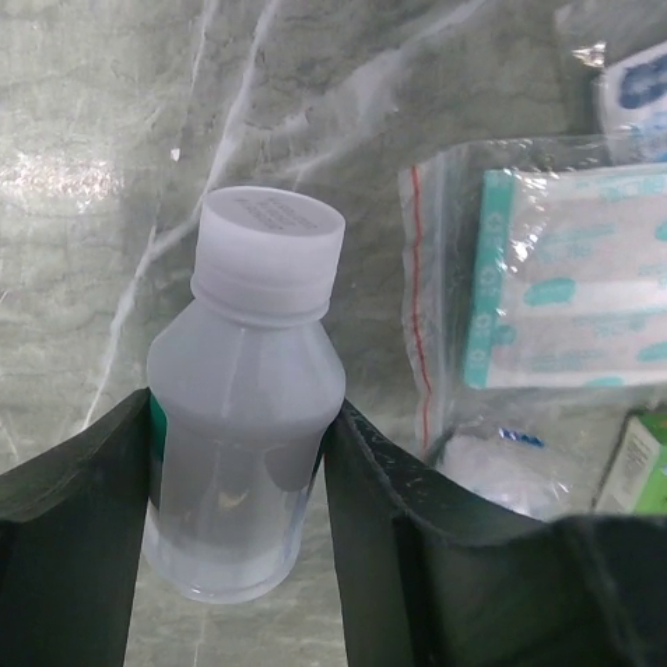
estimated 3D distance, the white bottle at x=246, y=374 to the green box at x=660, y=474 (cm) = 14.7
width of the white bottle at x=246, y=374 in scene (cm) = 4.1
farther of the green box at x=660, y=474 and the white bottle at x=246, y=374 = green box
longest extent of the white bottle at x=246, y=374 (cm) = 9.9
